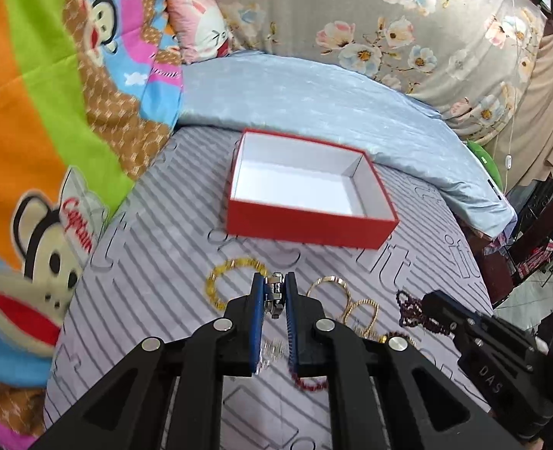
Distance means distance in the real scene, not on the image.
Please give distance of the spot at pixel (293, 17) from the spot at pixel (193, 105). Tell me briefly. Answer: approx 824mm
distance camera the spot at pixel (253, 220)
Tell me briefly. Answer: Roughly 285mm from the viewpoint.
Along the viewing direction, how far away is the spot at pixel (293, 17)? Tell me briefly. Answer: Roughly 797mm.
If you measured from the camera, how much farther would the spot at pixel (442, 142) be than the spot at pixel (168, 243)? Tell me briefly. Answer: 497mm more distance.
Tell me the distance from the viewpoint to the spot at pixel (318, 238). Tell me briefly. Answer: Approximately 313mm.
What's the spatial distance between the spot at pixel (442, 142) and the spot at pixel (424, 44)? Tell me briefly. Answer: Straight line: 559mm.
What is the distance between the camera and the spot at pixel (424, 44)? Tell me briefly. Answer: Estimated at 752mm.
Give me the range from the camera to the spot at pixel (193, 105). Tell me briefly. Answer: Maybe 469mm.
